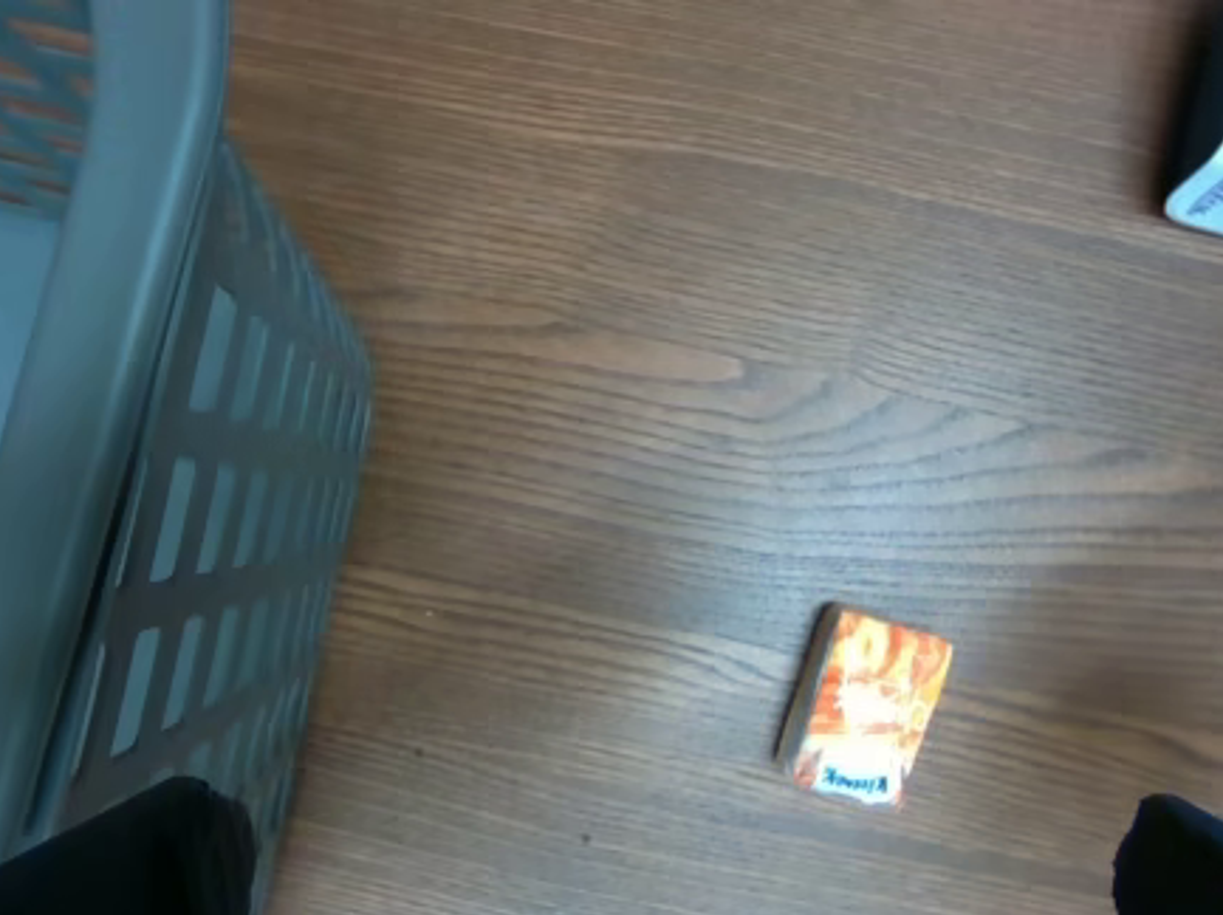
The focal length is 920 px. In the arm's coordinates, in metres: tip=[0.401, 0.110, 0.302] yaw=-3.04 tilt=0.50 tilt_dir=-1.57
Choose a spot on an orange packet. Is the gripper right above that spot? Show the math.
Orange packet: at (874, 673)
Spot straight below the gripper: (628, 618)
Gap right in the image ~ 0.101 m
Gap up in the image ~ -0.019 m
Image right, in the arm's axes = (cos(yaw), sin(yaw)) = (cos(-3.04), sin(-3.04)) = (-0.995, -0.101)
Image up, in the arm's axes = (-sin(yaw), cos(yaw)) = (0.101, -0.995)
Move = gap right * image right + gap up * image up = 0.101 * (-0.995, -0.101) + (-0.019) * (0.101, -0.995) = (-0.102, 0.009) m
Target = tip + move = (0.401, 0.110) + (-0.102, 0.009) = (0.299, 0.119) m
Distance to move = sqrt((-0.102)**2 + 0.009**2) = 0.102 m
Lined up (within 0.02 m)? 0.102 >= 0.02, so no
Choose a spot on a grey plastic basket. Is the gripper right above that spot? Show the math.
Grey plastic basket: at (69, 365)
Spot straight below the gripper: (628, 618)
Gap right in the image ~ -0.075 m
Gap up in the image ~ 0.052 m
Image right, in the arm's axes = (cos(yaw), sin(yaw)) = (cos(-3.04), sin(-3.04)) = (-0.995, -0.101)
Image up, in the arm's axes = (-sin(yaw), cos(yaw)) = (0.101, -0.995)
Move = gap right * image right + gap up * image up = -0.075 * (-0.995, -0.101) + 0.052 * (0.101, -0.995) = (0.080, -0.044) m
Target = tip + move = (0.401, 0.110) + (0.080, -0.044) = (0.481, 0.066) m
Distance to move = sqrt(0.080**2 + (-0.044)**2) = 0.091 m
Lined up (within 0.02 m)? 0.091 >= 0.02, so no
